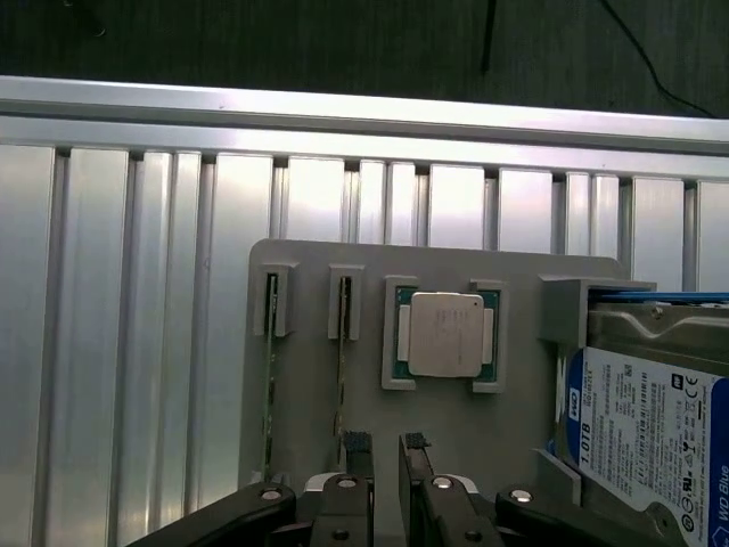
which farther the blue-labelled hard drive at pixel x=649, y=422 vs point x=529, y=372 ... Point x=529, y=372.
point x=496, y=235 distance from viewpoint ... 10.1 inches.
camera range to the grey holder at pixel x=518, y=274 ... 9.7 inches.
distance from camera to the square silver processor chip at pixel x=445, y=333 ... 9.0 inches.
